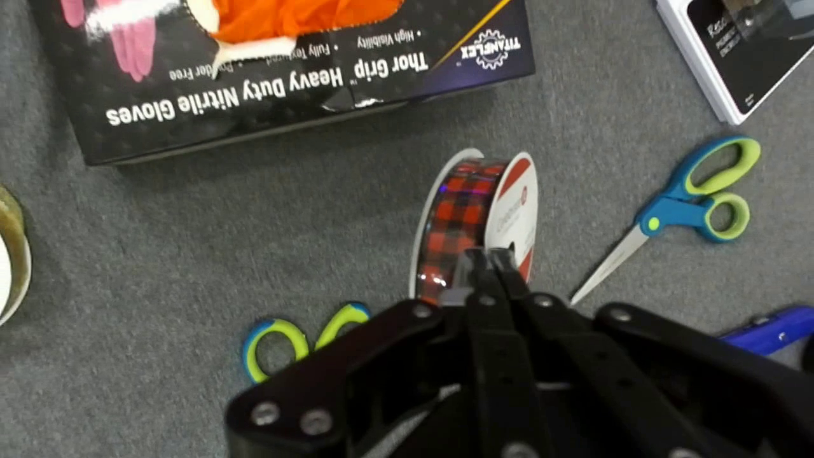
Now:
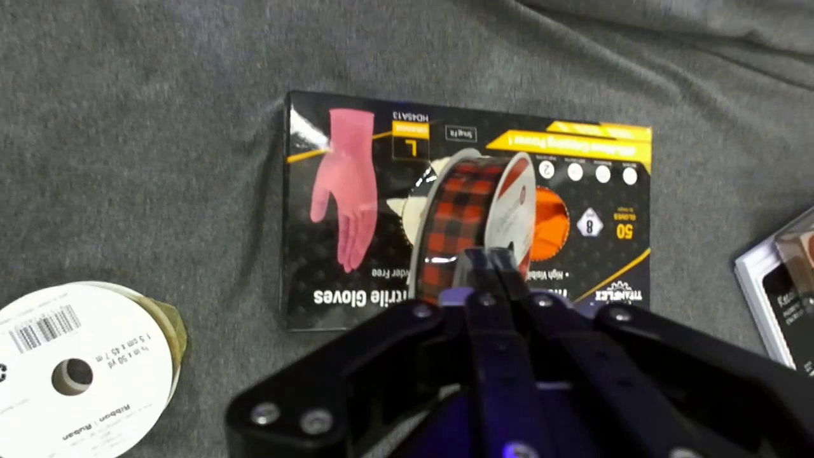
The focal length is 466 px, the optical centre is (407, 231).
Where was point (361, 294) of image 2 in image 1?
[165, 104]
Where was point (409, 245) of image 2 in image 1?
[205, 32]
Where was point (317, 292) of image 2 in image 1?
[109, 112]
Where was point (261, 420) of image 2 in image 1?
on the gripper
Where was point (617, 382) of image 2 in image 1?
on the gripper
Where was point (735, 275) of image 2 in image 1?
[658, 13]
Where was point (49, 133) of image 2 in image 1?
out of view
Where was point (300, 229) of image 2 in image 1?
[58, 37]
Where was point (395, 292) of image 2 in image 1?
[208, 96]
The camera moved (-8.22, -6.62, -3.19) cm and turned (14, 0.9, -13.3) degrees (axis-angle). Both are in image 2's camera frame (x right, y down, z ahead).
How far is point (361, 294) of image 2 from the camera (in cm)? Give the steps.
Same point in image 1: (165, 104)
Lens distortion: small
Without the rotation = (165, 104) rotated by (-14, -0.9, 13.3) degrees = (189, 169)
Shift in x = 189 − 361 = -172 px
Pixels from centre = 189 − 407 = -218 px
Depth = (focal length × move right − pixels from centre × move ahead) / shift = (466 × (-8.22) − (-218) × (-3.19)) / (-172) = (-3830.52 − 695.42) / (-172) = -4525.94 / (-172) = 26.3 cm
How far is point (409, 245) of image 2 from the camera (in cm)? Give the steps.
Same point in image 1: (205, 32)
Lens distortion: small
Without the rotation = (205, 32) rotated by (-14, -0.9, 13.3) degrees = (248, 117)
Shift in x = 248 − 409 = -161 px
Pixels from centre = 248 − 407 = -159 px
Depth = (focal length × move right − pixels from centre × move ahead) / shift = (466 × (-8.22) − (-159) × (-3.19)) / (-161) = (-3830.52 − 507.21) / (-161) = -4337.73 / (-161) = 26.9 cm
